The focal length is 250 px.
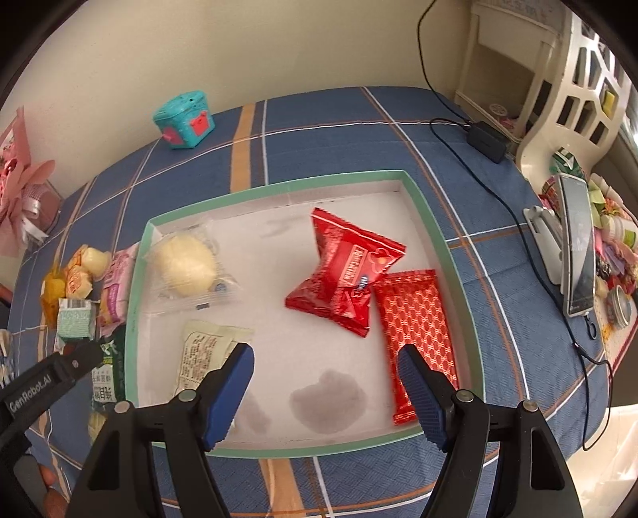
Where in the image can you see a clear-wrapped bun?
[186, 269]

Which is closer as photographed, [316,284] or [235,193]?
[316,284]

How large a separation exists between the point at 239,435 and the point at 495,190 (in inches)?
15.68

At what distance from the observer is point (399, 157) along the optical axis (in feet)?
0.903

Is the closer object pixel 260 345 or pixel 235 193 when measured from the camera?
pixel 260 345

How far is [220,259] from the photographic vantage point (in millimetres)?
226

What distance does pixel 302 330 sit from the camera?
19.4cm

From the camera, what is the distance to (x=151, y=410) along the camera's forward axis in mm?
64

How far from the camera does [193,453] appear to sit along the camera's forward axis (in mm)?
48

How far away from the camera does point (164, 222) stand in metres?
0.230

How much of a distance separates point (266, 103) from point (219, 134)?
11.9cm

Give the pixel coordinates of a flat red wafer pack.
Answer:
[419, 339]

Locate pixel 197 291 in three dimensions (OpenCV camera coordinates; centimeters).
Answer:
(-10.0, 0.8, 17.8)

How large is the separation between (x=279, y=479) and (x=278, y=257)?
19.5cm

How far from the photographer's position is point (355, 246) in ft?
0.548

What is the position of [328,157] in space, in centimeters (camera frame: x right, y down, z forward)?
(0.6, -15.2, 27.7)

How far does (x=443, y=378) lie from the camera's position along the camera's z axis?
79 mm

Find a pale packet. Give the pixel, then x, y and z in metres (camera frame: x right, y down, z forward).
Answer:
(203, 355), at (-0.094, 0.059, 0.171)

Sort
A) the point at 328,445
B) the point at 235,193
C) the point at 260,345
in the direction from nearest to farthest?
the point at 328,445
the point at 260,345
the point at 235,193

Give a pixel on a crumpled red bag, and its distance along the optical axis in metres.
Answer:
(347,271), 0.162 metres

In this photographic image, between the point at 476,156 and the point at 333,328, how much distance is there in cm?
33.1

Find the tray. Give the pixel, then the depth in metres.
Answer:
[435, 235], 0.201 metres
